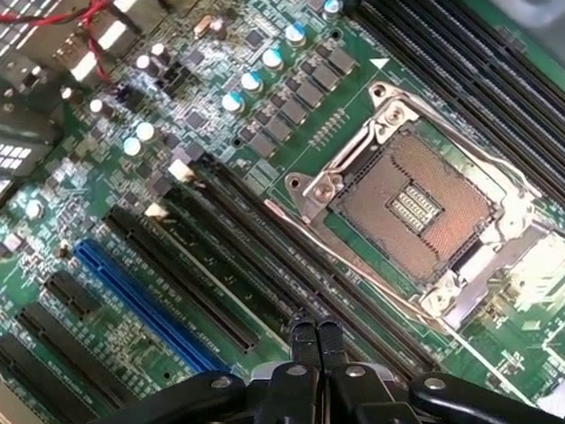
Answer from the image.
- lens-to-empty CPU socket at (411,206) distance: 0.21 m
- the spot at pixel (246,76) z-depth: 0.20 m
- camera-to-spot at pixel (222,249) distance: 0.21 m
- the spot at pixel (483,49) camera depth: 0.20 m
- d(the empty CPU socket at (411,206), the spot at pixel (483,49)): 0.08 m
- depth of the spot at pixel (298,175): 0.21 m
